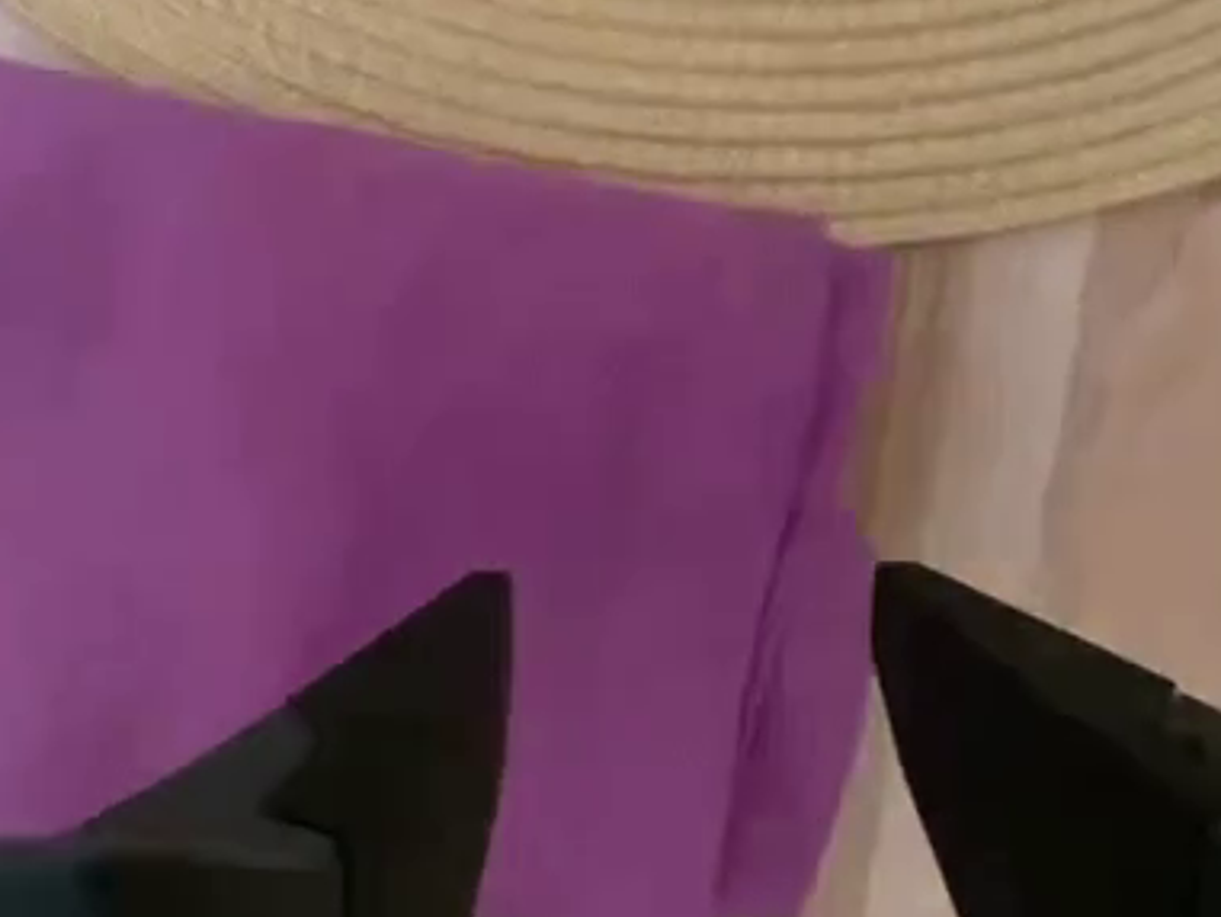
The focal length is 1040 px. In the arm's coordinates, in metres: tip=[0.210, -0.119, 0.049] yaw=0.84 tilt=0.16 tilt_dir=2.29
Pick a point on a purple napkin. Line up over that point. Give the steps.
Purple napkin: at (97, 373)
Going straight down, the gripper lands at: (673, 504)
Gap right in the picture ≈ -0.083 m
Gap up in the picture ≈ 0.019 m
Picture right, in the arm's axes = (cos(yaw), sin(yaw)) = (cos(0.84), sin(0.84)) = (0.667, 0.745)
Picture up, in the arm's axes = (-sin(yaw), cos(yaw)) = (-0.745, 0.667)
Move = gap right × picture right + gap up × picture up = -0.083 × (0.667, 0.745) + 0.019 × (-0.745, 0.667) = (-0.070, -0.049) m
Goal = tip + move = (0.210, -0.119) + (-0.070, -0.049) = (0.140, -0.168) m
Distance to move = √((-0.070)² + (-0.049)²) = 0.085 m
Already lined up (within 0.02 m)? 0.085 ≥ 0.02, so no
